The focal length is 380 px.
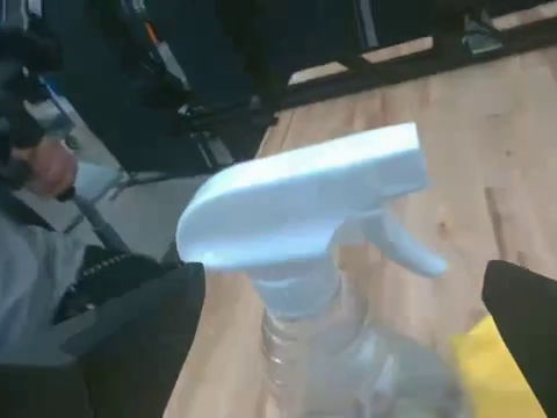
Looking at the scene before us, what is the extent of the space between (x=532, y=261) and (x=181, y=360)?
36.8 centimetres

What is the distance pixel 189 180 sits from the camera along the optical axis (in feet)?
7.635

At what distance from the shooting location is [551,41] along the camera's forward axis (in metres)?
0.607

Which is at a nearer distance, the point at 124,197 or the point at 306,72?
the point at 306,72

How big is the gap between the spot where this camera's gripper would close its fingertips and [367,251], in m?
0.342

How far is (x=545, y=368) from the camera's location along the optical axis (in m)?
0.079

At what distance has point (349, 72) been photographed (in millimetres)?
774

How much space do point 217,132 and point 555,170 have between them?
26.87 inches

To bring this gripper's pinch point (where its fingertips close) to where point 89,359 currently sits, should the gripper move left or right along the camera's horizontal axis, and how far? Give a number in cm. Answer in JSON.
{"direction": "left", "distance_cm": 4.9}

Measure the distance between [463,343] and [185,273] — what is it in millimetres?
268

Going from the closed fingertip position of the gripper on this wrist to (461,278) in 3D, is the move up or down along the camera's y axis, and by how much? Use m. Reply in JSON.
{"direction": "down", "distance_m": 0.050}

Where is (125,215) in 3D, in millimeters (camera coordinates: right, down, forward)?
(-900, 39, 2315)

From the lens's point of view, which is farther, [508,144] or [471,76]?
[471,76]

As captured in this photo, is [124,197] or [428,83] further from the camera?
[124,197]

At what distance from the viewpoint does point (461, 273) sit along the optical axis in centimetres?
36.6

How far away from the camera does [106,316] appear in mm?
74

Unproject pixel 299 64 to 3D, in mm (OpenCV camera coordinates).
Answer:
(50, -323, 843)

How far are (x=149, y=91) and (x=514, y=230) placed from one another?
0.789 meters

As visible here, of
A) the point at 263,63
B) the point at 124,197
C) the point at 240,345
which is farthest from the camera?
the point at 124,197

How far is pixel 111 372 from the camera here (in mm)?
68

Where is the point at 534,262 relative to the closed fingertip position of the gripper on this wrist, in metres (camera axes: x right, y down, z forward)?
(0.227, 0.033, 0.235)

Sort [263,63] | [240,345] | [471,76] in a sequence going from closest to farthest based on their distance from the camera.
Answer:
[240,345] → [471,76] → [263,63]

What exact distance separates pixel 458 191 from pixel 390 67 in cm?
36.8

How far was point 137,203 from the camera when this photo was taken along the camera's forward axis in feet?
7.739

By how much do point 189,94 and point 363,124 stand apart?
1.539 feet

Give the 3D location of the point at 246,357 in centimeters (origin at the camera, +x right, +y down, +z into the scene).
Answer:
(-3.3, 15.5, 39.7)

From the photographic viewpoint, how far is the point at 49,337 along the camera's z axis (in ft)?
0.214
